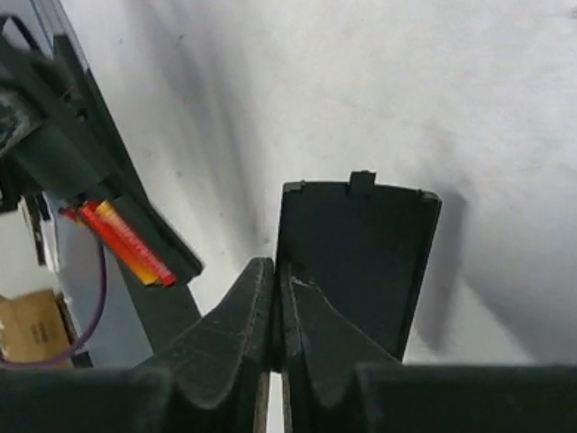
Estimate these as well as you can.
Need to know the nearer one: pixel 536,73 or pixel 318,249.
pixel 536,73
what depth is pixel 557,191 at
Report lengths in millimeters. Leave out the unit.
124
Which one is farther, camera-wise: pixel 576,220 or pixel 144,213?
pixel 144,213
Pixel 557,191 from pixel 536,73, distance (millimeters)? Leave out the unit.
26
Which is closest to the camera between pixel 528,204 and pixel 101,111?
pixel 528,204
What distance is there between pixel 576,220 and pixel 101,111 (millimeters)? Leave out the unit.
387
What is the distance between pixel 318,249 and pixel 144,213, measured point to point (millimeters)? Leave out the unit.
101
